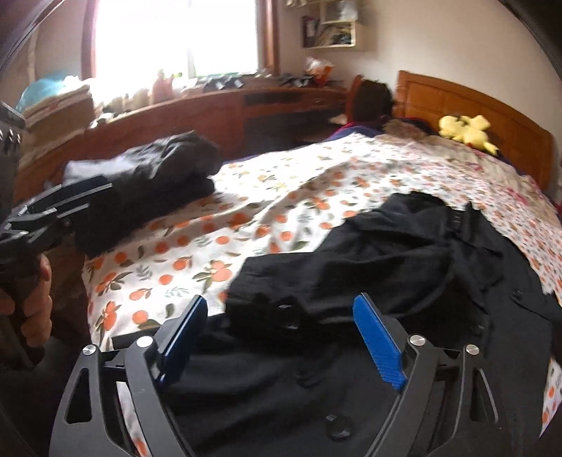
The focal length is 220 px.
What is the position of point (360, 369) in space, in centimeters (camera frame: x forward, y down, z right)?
(16.8, 12.4, 7.5)

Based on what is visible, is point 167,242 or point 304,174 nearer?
point 167,242

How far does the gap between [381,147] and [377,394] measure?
0.982 m

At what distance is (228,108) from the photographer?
1016 mm

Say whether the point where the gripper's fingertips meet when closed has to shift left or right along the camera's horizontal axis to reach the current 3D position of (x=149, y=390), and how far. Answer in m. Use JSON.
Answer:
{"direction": "left", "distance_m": 0.042}

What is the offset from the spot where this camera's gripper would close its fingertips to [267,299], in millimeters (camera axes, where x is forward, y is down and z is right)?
(79, 23, -15)

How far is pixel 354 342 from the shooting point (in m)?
0.194

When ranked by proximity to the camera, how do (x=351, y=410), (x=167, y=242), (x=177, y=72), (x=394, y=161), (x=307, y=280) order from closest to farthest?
(x=351, y=410) < (x=307, y=280) < (x=167, y=242) < (x=394, y=161) < (x=177, y=72)

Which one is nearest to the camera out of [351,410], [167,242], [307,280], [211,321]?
[351,410]

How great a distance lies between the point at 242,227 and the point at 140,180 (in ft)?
0.719

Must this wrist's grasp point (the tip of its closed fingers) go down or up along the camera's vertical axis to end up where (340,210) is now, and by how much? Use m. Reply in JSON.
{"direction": "up", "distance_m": 0.093}

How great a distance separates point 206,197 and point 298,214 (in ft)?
0.728

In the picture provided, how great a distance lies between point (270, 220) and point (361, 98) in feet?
3.756

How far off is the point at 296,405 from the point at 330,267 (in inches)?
6.34

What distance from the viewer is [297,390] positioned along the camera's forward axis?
0.153 meters

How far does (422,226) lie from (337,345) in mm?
296

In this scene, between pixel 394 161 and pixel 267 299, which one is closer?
pixel 267 299

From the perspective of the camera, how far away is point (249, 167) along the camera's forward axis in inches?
23.89

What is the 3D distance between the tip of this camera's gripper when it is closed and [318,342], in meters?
0.098

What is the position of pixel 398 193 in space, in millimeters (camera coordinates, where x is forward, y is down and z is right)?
(421, -100, 260)

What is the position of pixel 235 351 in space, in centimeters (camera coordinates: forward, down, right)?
(18.5, 10.9, -4.4)

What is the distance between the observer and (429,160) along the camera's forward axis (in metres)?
0.732

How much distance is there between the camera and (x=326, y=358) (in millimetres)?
181

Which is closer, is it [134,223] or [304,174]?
[134,223]

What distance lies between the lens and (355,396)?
5.83 inches

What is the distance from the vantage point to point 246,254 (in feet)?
1.016

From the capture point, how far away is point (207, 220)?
35.8 centimetres
